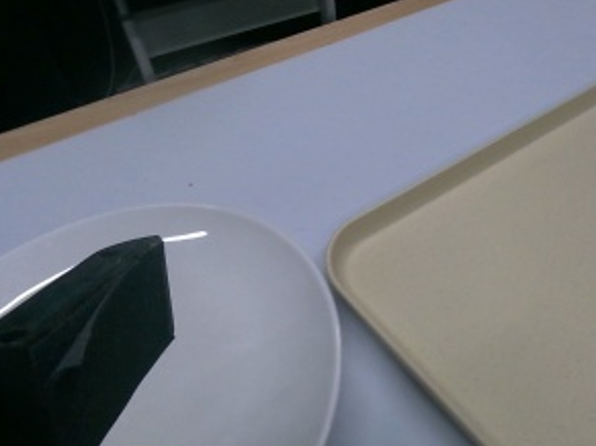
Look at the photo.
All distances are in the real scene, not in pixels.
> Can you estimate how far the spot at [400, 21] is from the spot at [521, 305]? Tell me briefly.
That's roughly 14.3 in.
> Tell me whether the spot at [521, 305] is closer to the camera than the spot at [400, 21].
Yes.
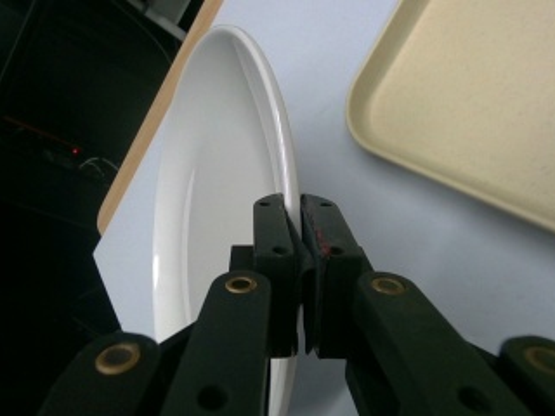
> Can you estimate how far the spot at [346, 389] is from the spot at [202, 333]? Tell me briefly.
That's roughly 5.3 in.
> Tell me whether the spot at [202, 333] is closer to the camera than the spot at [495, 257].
Yes.
